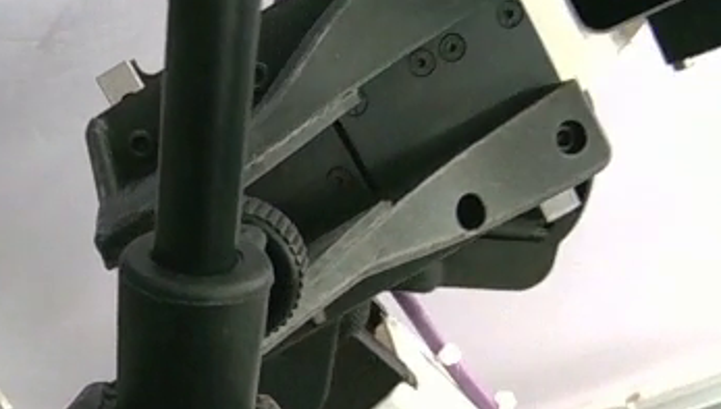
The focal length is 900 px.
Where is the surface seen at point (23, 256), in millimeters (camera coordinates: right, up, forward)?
(-240, -36, 615)

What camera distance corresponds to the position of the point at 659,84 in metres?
0.648

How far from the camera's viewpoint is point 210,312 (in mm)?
103

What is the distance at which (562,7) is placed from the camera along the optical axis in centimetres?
23.9

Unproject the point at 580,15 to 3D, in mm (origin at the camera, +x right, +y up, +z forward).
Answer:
(53, 46, 240)

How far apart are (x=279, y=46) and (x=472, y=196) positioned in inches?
2.15

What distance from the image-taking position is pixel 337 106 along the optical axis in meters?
0.187

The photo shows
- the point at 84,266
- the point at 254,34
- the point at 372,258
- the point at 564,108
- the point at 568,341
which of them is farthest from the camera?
the point at 568,341

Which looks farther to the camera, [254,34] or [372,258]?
[372,258]

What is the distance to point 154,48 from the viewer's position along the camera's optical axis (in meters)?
0.570

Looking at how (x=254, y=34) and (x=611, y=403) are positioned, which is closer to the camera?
(x=254, y=34)

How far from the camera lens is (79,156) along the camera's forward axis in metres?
0.589

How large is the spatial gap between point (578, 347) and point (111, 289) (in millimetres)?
362

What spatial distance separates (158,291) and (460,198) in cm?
10.9

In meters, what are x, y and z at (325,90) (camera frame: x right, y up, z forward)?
(-0.007, 0.021, 0.175)

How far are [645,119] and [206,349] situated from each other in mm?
592

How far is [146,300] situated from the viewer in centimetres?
10.3

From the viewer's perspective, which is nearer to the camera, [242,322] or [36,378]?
[242,322]

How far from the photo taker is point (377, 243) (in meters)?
0.180

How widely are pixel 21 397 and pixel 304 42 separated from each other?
22.62 inches

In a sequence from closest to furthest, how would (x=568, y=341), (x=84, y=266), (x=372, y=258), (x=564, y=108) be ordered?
(x=372, y=258), (x=564, y=108), (x=84, y=266), (x=568, y=341)

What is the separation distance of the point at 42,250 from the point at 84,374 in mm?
112

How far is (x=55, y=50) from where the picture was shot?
1.836ft
